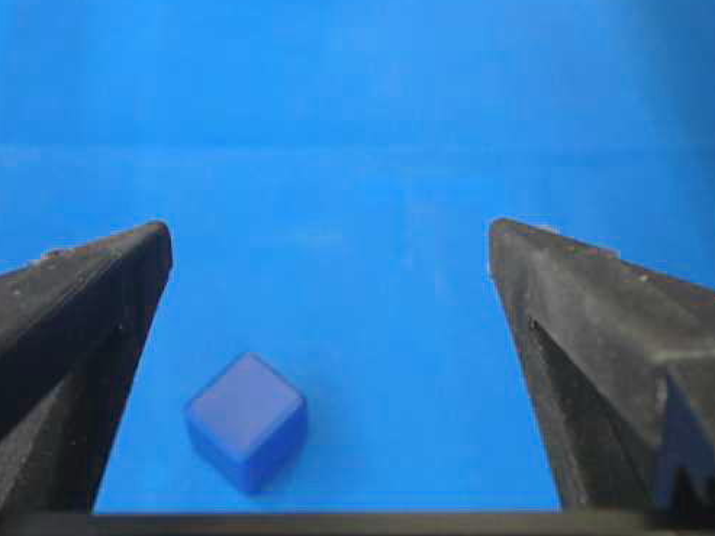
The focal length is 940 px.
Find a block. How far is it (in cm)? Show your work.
Position in the image: (247, 420)
Opposite edges: (208, 463), (286, 383)
Apparent size = √((286 - 208)² + (463 - 383)²) = 112 px
Actual size ≈ 5.0 cm
Distance from the camera = focal length · actual size / apparent size = 940 · 5.0 / 112 = 42.0 cm
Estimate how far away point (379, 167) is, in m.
0.538
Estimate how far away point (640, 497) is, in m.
0.118
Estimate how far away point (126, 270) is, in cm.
13.2
